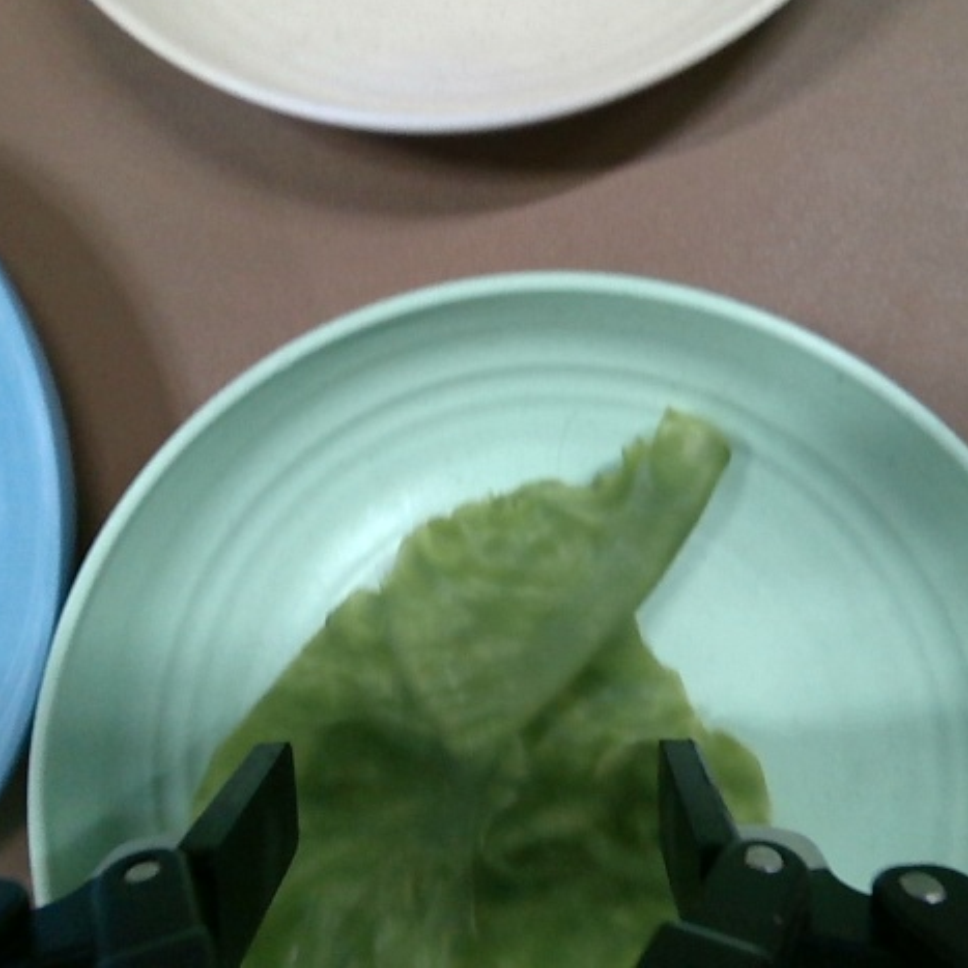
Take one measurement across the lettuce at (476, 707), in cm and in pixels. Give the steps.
Actual size ≈ 9.3 cm
Edge pixels: (227, 735), (682, 685)
Size in the image = √((682 − 227)² + (735 − 685)²) = 458 px
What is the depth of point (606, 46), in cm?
16.0
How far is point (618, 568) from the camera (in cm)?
15.1
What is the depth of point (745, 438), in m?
0.15
